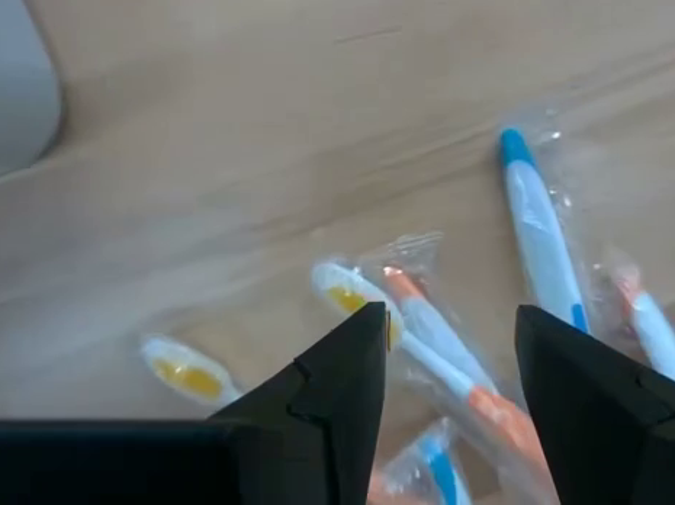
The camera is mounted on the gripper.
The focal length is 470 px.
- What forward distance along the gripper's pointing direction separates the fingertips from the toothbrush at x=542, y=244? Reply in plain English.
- I'd say 1.9 inches.
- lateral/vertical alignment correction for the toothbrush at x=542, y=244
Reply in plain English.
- 1.4 inches right and 0.1 inches up.
